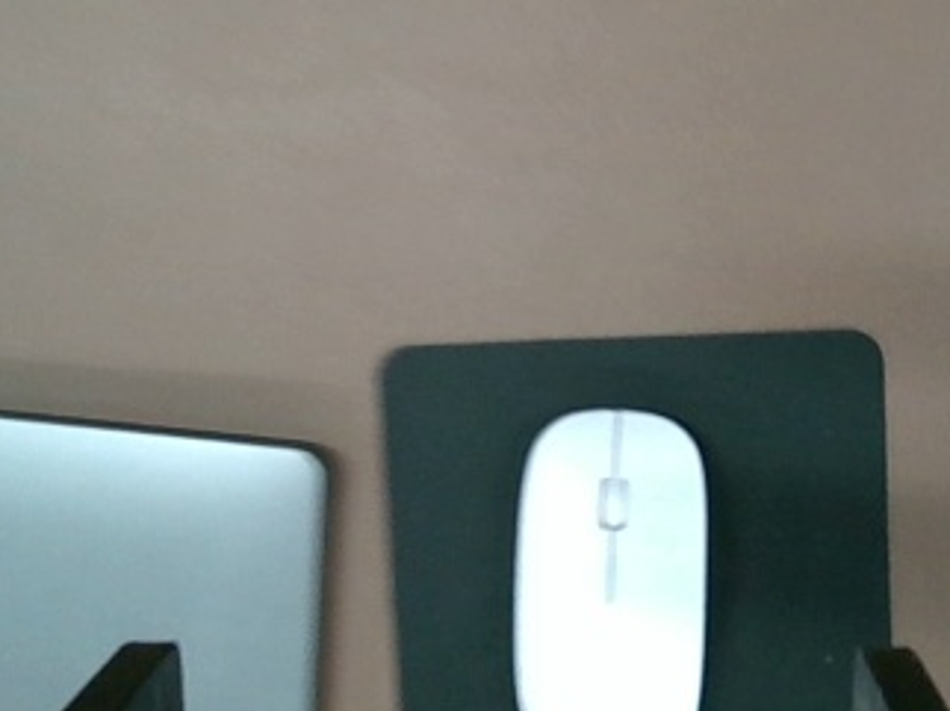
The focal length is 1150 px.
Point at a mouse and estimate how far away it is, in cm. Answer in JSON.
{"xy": [612, 511], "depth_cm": 34.9}
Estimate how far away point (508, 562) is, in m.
0.370
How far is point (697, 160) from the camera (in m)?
0.359
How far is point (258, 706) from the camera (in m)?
0.372
